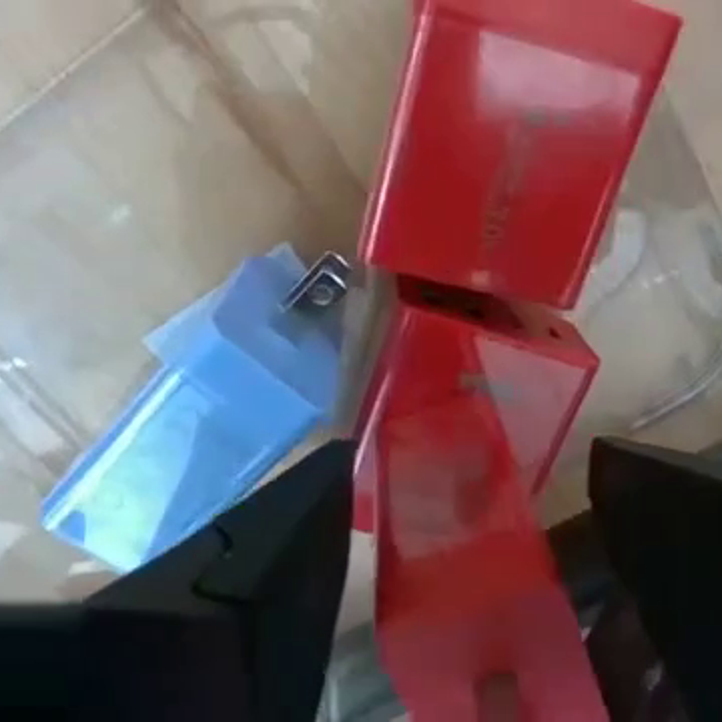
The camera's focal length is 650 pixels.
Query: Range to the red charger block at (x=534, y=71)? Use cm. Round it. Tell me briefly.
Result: About 11 cm from the camera.
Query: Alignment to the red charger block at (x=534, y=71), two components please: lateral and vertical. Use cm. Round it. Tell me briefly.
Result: Shift it 1 cm to the right and 6 cm up.
